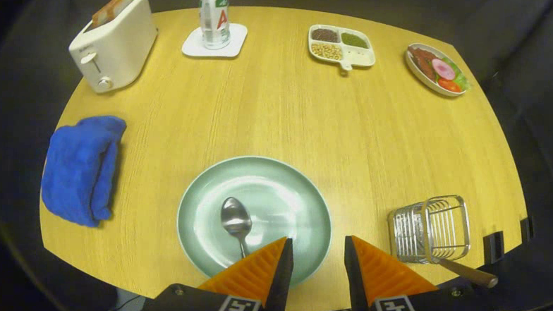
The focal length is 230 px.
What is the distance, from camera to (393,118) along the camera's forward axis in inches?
15.79

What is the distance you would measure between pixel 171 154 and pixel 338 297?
34.6 cm

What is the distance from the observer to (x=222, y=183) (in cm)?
30.6

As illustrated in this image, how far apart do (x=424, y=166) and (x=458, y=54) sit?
0.66 m

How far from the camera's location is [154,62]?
411 millimetres

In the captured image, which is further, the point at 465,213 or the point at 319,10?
the point at 319,10

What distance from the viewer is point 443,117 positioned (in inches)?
16.35

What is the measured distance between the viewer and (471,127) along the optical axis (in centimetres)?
41.0

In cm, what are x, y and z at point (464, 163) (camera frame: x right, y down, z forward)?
(39.1, 2.7, 35.9)

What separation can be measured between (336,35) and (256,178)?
45.2 centimetres

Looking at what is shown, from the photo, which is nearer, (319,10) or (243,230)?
(243,230)

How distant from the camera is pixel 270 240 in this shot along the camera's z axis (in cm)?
28.1

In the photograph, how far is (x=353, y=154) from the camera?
0.36m

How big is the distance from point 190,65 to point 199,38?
0.09 metres

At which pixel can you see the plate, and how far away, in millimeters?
(290, 185), 308 millimeters

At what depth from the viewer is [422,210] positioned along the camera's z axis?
22.0 centimetres

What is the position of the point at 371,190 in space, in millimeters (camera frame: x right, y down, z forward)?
(146, 64, 330)

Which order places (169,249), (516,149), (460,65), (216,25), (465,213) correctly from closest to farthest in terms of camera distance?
(465,213), (169,249), (216,25), (516,149), (460,65)
